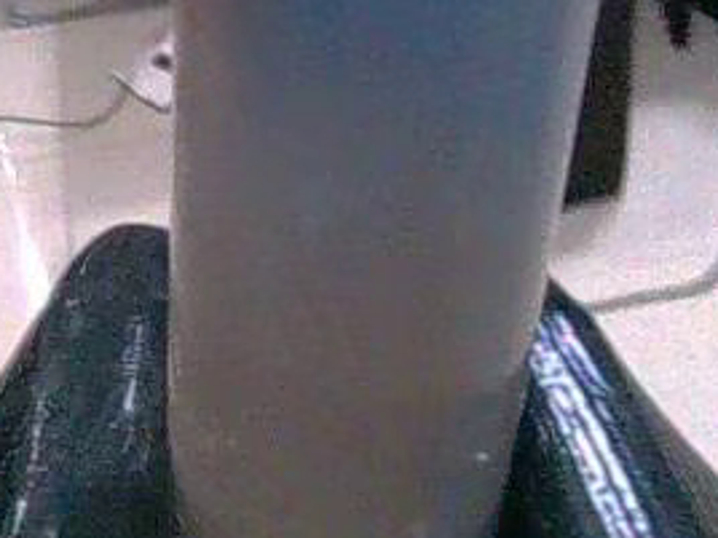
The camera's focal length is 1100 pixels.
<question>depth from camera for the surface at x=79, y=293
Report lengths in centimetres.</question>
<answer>6.9</answer>
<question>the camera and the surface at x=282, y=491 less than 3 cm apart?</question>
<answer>no</answer>
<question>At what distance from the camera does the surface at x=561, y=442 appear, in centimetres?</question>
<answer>6.6</answer>
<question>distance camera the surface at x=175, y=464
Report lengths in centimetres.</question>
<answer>6.5</answer>
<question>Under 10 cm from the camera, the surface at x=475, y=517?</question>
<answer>yes</answer>
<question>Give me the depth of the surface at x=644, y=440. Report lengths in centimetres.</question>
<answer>6.7</answer>
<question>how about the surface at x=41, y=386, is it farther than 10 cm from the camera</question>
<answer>no</answer>
